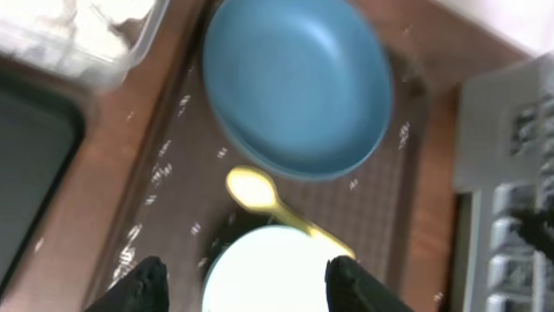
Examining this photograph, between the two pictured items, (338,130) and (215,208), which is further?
(338,130)

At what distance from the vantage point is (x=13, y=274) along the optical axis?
0.872ft

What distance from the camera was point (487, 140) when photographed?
47.5 cm

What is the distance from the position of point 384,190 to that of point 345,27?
0.612 ft

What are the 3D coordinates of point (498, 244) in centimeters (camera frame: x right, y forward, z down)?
(23.6, 42.6, 9.4)

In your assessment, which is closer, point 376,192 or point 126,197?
point 126,197

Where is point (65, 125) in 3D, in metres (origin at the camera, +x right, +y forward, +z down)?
(-0.177, 0.297, -0.025)

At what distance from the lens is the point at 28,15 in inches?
10.07

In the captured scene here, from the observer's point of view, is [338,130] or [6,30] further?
[338,130]

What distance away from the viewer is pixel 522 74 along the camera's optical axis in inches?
18.43

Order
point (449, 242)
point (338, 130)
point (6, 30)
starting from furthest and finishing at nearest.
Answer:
point (449, 242) > point (338, 130) > point (6, 30)

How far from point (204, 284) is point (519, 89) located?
42.1cm

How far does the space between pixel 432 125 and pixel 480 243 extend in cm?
15.1

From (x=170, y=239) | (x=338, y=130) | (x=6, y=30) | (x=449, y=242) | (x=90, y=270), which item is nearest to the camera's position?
(x=6, y=30)

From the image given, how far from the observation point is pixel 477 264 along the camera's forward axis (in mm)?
434

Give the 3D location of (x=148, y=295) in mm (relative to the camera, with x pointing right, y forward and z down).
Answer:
(-27, 78, 29)

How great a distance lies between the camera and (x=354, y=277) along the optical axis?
80 millimetres

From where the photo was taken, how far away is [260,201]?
36.2cm

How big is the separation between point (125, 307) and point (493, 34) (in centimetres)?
66.7

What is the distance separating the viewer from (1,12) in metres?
0.251

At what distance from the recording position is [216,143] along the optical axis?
35.6 centimetres

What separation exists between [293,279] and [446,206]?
24.1 cm

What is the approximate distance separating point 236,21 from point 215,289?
0.252 m
